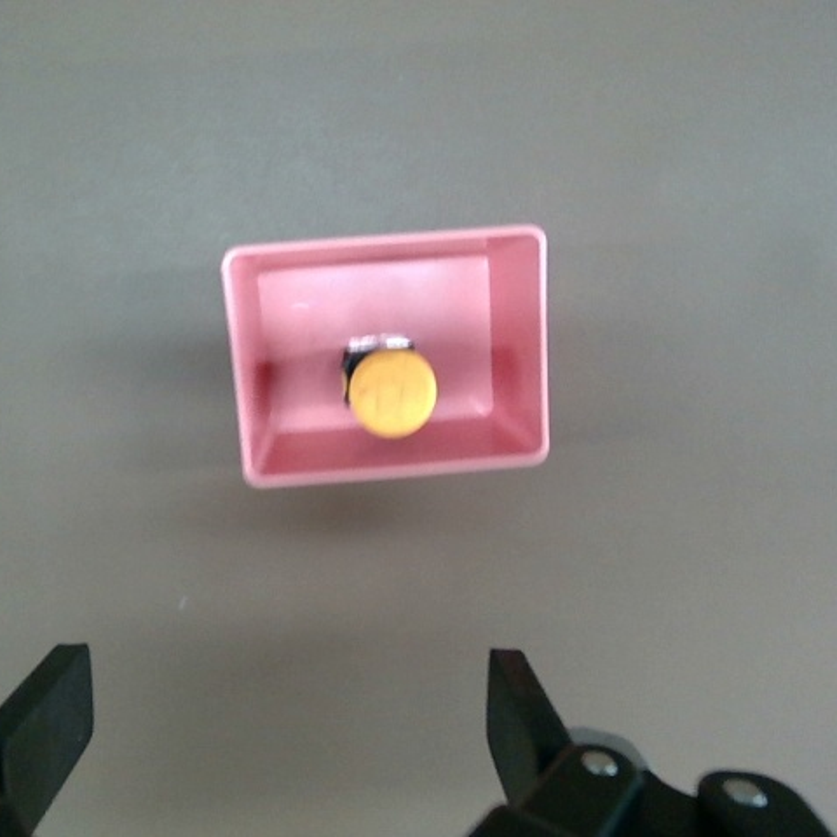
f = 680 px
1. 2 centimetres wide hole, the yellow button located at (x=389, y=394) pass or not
No
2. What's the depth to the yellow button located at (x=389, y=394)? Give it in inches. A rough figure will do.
It's roughly 12 inches from the lens.
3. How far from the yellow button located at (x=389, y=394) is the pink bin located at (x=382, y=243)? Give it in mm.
The distance is about 69 millimetres.
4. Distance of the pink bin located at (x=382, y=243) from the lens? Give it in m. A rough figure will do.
Roughly 0.30 metres.
